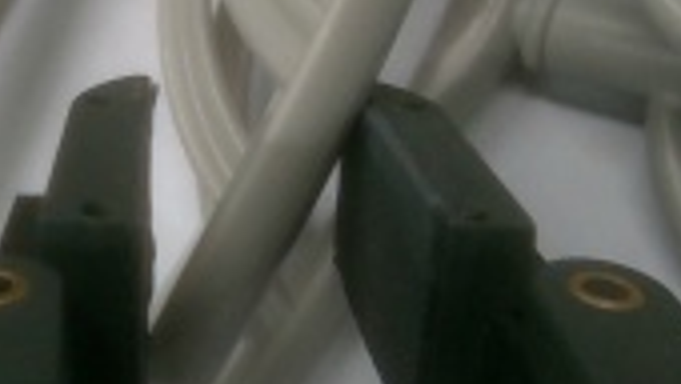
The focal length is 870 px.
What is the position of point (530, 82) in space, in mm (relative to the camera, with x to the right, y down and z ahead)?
(26, -16, 128)

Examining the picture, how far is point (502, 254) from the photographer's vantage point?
75 mm

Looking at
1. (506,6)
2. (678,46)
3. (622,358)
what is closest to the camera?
(622,358)

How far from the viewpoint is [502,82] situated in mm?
127

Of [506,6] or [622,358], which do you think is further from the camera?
[506,6]

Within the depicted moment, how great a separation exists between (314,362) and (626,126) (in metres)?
0.054

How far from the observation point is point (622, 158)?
130mm

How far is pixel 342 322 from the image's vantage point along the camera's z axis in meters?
0.120

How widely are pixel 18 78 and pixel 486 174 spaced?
13.3 centimetres

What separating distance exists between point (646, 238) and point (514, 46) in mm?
31

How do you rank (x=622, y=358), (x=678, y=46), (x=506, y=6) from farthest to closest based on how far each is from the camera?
1. (x=506, y=6)
2. (x=678, y=46)
3. (x=622, y=358)

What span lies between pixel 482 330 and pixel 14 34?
5.79 inches

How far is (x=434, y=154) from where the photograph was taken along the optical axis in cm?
8.4

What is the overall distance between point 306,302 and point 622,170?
4.8cm

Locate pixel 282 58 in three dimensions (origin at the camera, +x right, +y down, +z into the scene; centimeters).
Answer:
(-0.6, -1.4, 9.1)

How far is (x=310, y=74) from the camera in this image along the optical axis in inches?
3.51

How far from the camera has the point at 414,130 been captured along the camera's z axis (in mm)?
88

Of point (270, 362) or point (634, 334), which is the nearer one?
point (634, 334)

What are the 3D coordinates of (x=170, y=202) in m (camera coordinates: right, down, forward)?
(-0.031, 0.002, 0.157)

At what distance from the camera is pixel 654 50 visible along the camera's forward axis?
121 mm

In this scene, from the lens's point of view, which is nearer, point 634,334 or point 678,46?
point 634,334

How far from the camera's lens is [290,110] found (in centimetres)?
8.9

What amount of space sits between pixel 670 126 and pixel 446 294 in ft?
0.203
